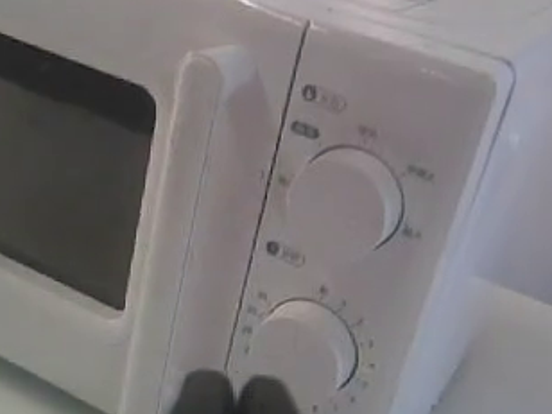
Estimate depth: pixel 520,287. Looks like 78.8 centimetres.
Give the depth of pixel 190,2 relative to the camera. About 36.3 centimetres.
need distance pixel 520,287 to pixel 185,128 Looks like 50.8 centimetres.
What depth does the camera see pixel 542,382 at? Roughly 61.1 centimetres.
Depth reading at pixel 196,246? Approximately 39.0 centimetres.
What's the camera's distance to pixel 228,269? I'd estimate 39.6 centimetres.
